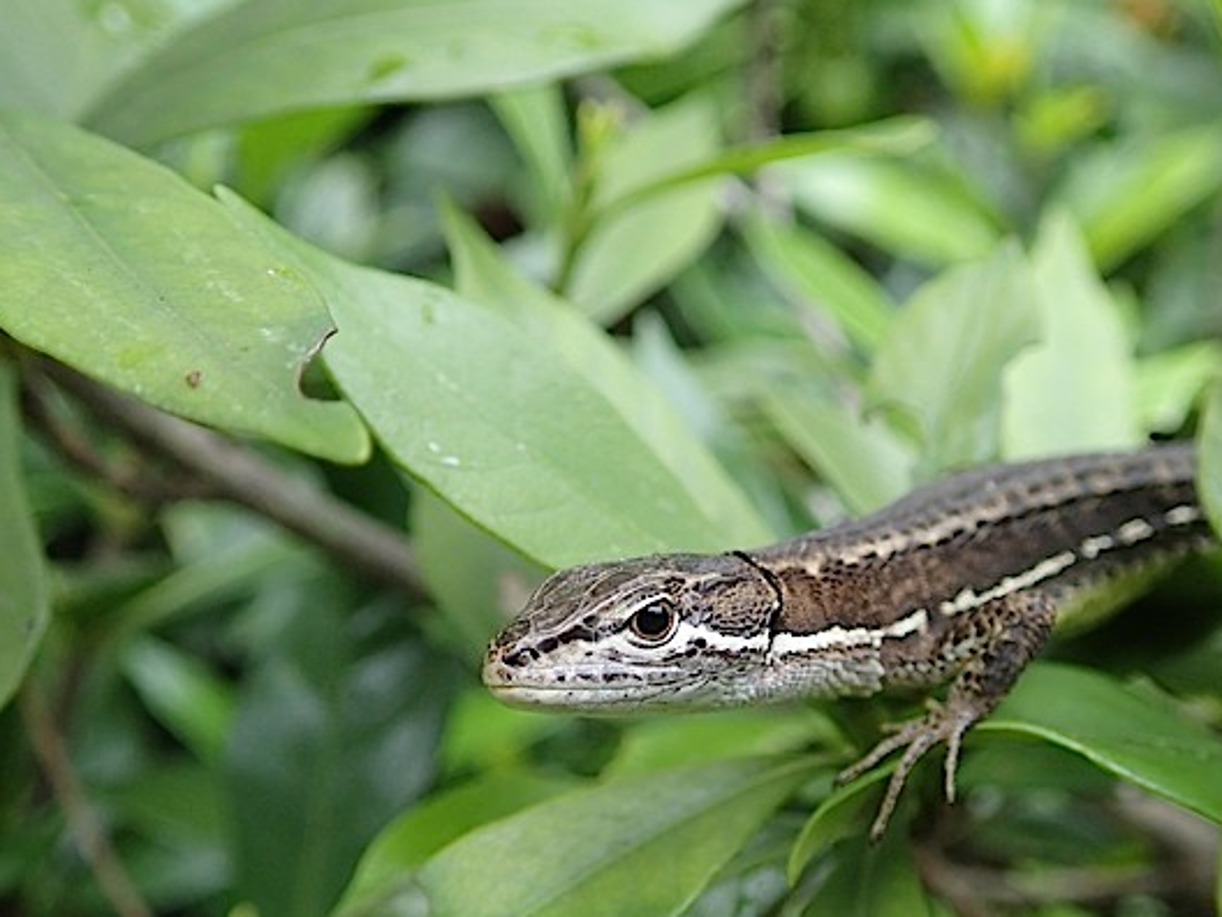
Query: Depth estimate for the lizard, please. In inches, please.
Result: The camera is 5.2 inches from the lizard.
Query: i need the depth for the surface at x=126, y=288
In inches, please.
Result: Around 4.0 inches.
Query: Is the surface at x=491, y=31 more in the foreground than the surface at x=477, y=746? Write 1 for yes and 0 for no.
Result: 1
